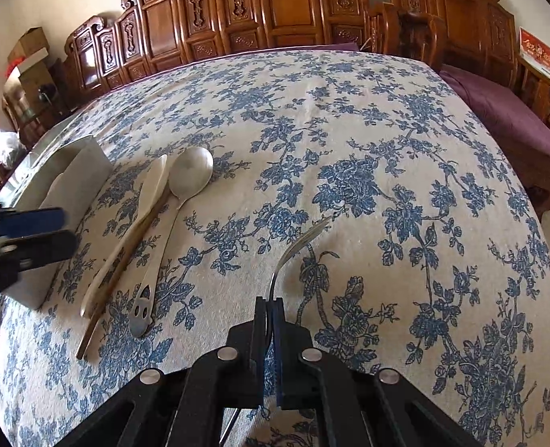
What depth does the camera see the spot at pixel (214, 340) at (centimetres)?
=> 12
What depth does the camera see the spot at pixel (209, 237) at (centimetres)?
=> 17
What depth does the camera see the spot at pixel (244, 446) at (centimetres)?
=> 8
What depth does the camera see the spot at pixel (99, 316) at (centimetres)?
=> 14
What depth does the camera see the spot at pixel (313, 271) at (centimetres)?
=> 14
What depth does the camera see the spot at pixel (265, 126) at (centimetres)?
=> 25
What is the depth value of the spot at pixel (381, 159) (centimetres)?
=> 20
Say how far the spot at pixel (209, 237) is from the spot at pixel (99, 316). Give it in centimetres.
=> 11
